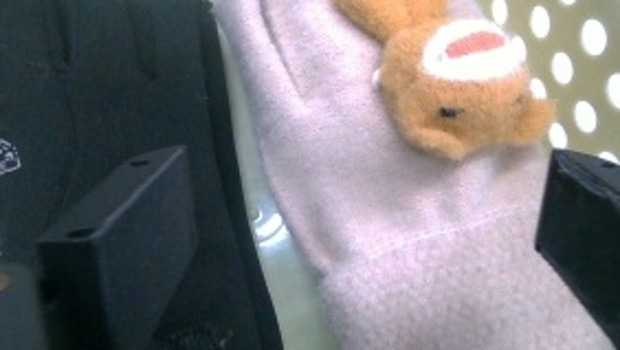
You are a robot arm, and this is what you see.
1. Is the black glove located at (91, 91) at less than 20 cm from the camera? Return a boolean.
true
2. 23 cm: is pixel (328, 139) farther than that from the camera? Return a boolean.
false
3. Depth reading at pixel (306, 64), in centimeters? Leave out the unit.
15
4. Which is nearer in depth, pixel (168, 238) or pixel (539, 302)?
pixel (168, 238)
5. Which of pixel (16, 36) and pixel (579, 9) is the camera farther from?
pixel (16, 36)
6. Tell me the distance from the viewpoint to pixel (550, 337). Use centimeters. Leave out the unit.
12
